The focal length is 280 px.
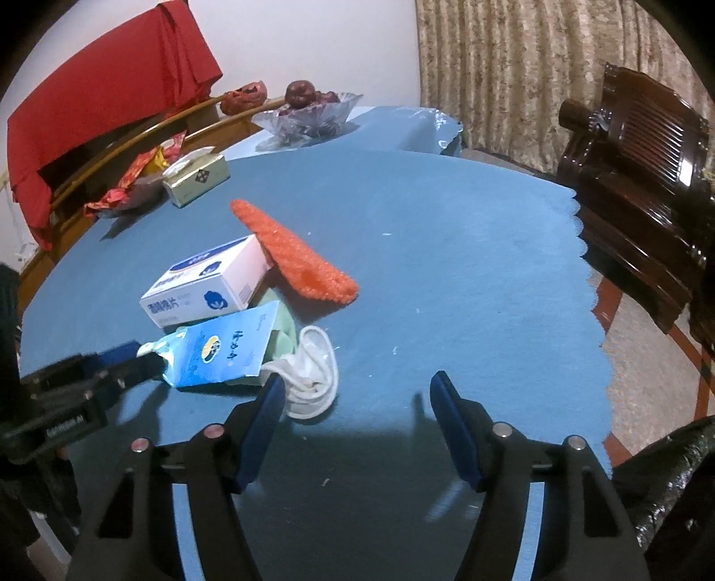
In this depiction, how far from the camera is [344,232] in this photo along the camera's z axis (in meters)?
0.26

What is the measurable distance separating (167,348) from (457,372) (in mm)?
197

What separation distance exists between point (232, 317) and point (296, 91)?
57.0cm

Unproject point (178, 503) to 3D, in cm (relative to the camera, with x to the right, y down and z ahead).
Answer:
(-11.2, 12.4, 10.9)

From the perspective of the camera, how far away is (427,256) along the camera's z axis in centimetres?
22.3

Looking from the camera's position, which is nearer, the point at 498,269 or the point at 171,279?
the point at 171,279

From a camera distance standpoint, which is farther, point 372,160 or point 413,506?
point 372,160

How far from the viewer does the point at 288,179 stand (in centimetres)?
37.3

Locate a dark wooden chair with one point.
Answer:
[639,174]

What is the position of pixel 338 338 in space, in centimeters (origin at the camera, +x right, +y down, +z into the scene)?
(-1.2, 2.2, 18.0)

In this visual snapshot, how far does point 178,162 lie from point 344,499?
0.55m

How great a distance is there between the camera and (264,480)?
0.12m

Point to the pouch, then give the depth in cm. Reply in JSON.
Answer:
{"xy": [223, 352], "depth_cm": 14.2}

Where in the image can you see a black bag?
(670,473)

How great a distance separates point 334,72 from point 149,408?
209.6 cm

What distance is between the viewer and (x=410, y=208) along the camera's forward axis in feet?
0.90

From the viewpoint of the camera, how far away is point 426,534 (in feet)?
0.31

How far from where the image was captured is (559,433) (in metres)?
0.11

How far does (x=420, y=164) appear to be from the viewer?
0.33 meters

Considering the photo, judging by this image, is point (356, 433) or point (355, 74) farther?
point (355, 74)
